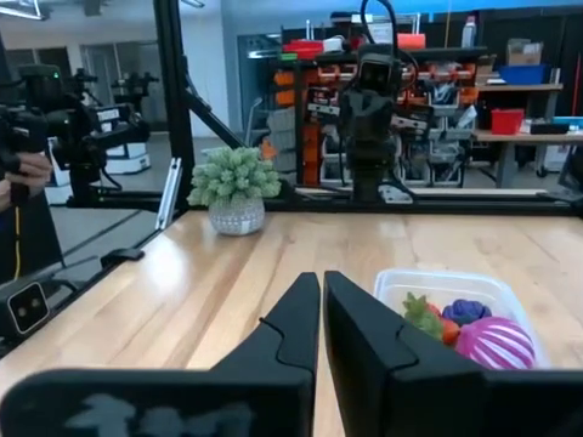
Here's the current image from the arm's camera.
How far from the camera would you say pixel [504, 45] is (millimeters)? 4090 millimeters
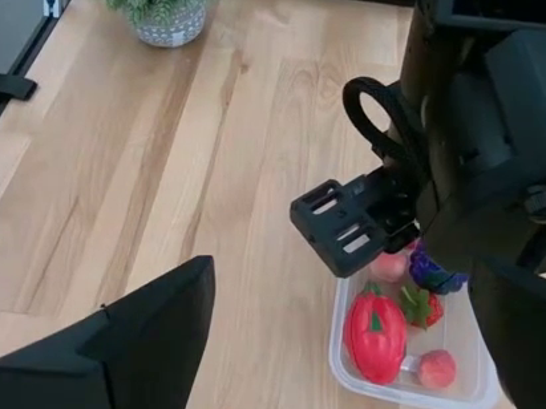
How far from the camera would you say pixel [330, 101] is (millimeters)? 482 millimeters
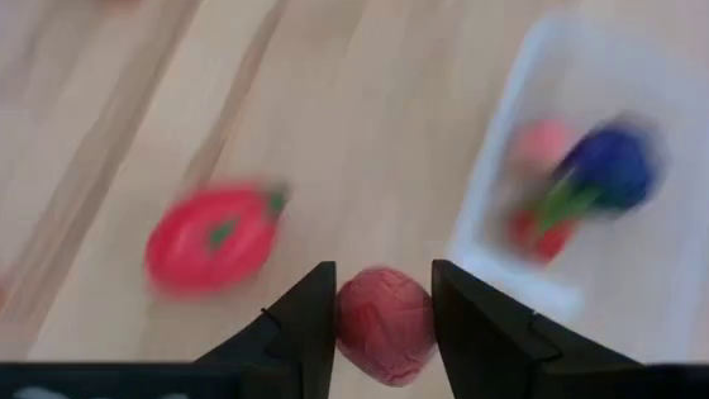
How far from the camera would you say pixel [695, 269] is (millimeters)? 270 millimeters
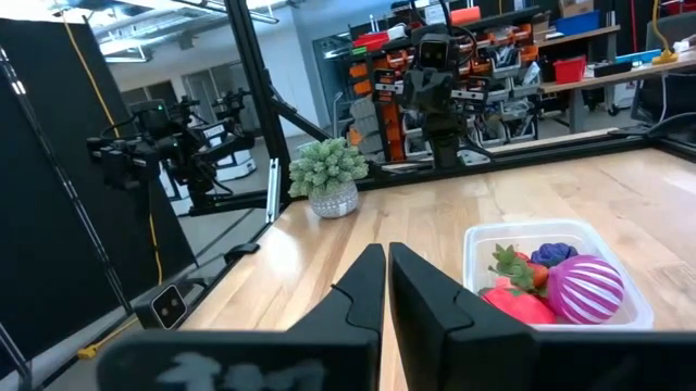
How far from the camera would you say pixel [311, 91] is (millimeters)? 4615 millimeters
